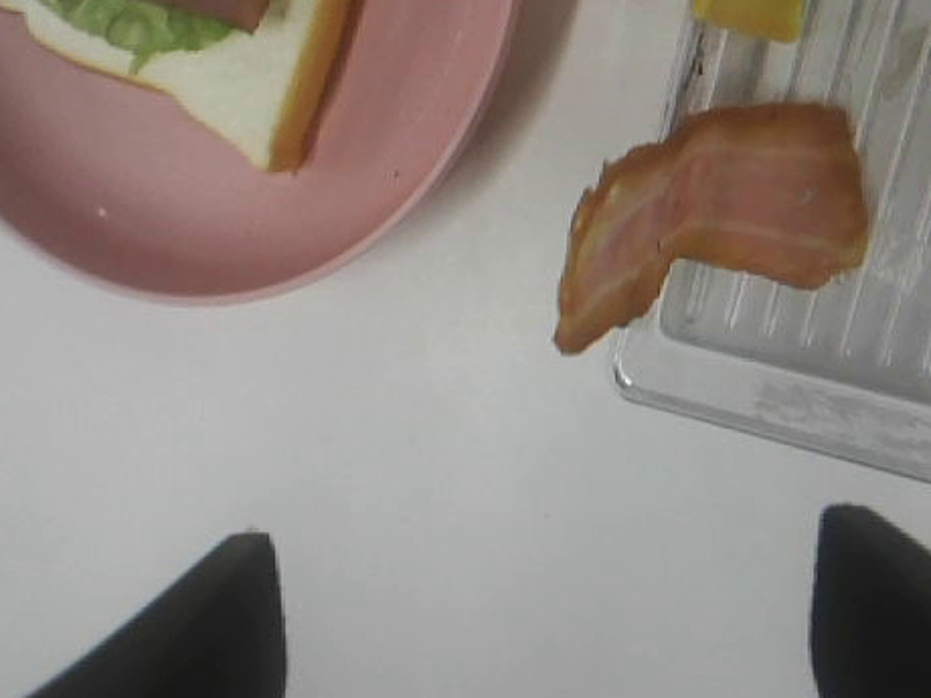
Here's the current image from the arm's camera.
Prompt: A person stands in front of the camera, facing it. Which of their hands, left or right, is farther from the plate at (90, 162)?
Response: left

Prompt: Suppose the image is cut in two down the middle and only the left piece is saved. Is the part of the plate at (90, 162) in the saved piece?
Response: yes

